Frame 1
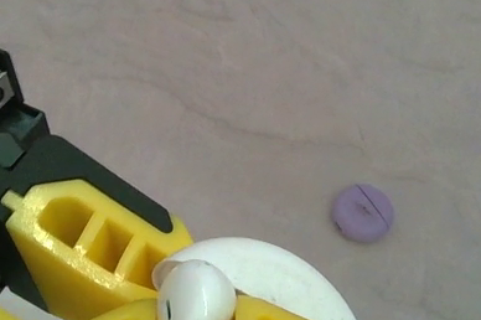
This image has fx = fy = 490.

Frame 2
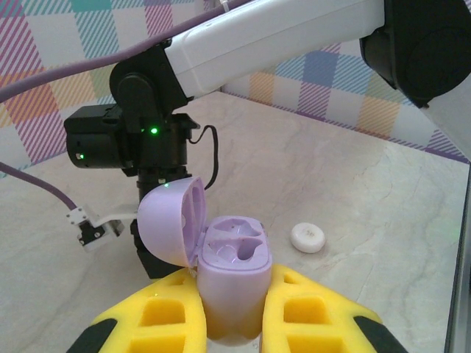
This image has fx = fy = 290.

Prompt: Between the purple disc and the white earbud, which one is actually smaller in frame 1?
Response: The white earbud.

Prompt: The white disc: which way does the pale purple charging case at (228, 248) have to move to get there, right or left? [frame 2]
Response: Right.

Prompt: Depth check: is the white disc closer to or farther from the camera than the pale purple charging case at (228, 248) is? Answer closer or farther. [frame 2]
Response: Farther.

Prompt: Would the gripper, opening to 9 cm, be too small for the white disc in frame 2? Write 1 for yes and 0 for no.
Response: 0

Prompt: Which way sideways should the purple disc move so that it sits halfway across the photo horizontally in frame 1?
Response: Left.

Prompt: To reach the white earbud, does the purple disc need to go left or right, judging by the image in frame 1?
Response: Left.

